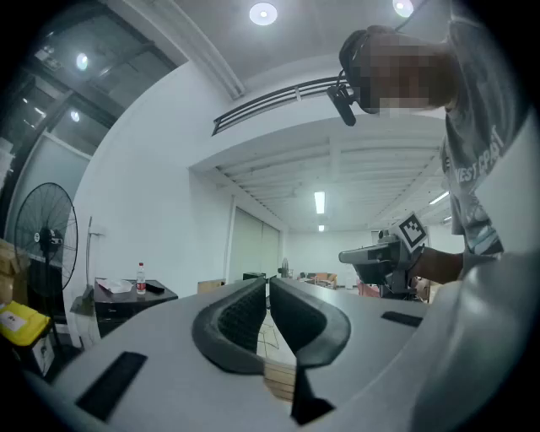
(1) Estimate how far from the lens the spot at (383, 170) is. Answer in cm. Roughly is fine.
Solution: 161 cm from the camera.
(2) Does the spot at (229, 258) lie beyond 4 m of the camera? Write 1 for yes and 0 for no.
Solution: 0
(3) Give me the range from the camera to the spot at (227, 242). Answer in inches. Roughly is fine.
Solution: It's 91 in away.
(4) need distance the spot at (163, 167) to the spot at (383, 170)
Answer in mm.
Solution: Roughly 3249 mm.
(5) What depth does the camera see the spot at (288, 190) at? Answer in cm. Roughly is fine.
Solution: Its depth is about 263 cm.
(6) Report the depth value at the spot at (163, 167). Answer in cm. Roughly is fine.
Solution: I'd say 128 cm.
